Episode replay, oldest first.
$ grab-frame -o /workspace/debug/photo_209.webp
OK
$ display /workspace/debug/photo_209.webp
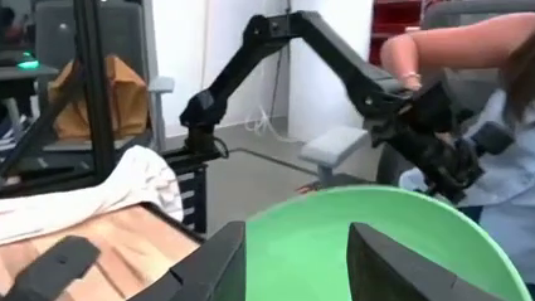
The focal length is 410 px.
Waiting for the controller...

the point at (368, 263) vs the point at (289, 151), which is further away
The point at (289, 151).
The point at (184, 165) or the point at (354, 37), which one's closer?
The point at (184, 165).
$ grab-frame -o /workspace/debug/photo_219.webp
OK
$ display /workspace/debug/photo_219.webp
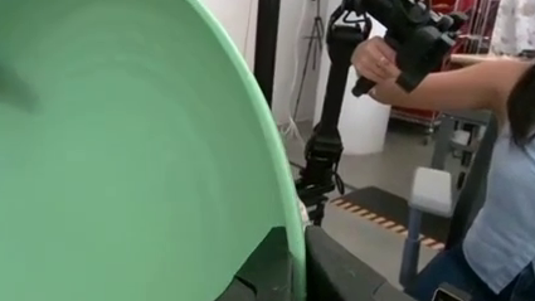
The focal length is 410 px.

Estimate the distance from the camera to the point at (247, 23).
349.1 centimeters.
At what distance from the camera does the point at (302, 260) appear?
8.6 centimeters.
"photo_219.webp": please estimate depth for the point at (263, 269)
7.5 centimeters.
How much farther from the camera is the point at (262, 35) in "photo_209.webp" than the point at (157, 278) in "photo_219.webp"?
52.1 centimeters.
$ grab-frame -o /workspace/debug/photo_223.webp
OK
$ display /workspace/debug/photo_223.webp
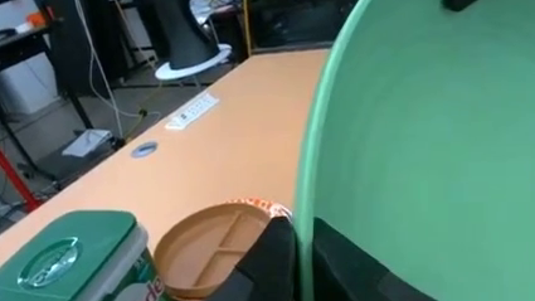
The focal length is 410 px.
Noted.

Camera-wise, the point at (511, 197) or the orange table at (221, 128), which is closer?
The point at (511, 197).
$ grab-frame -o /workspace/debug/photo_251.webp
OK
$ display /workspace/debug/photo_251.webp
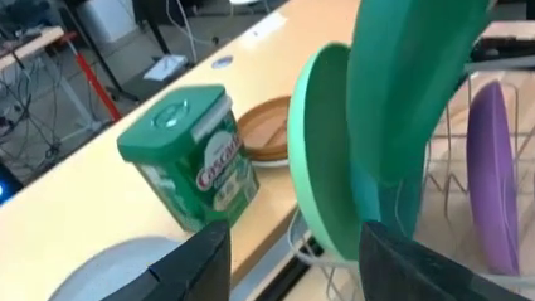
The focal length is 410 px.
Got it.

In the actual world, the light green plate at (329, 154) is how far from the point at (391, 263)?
30.2 centimeters.
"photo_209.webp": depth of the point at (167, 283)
6.9 centimeters.
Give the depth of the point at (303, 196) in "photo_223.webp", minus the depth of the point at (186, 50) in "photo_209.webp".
-333.9 centimeters.
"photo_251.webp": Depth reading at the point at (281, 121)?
80.6 centimeters.
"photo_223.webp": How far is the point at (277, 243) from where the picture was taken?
8.8 centimeters.
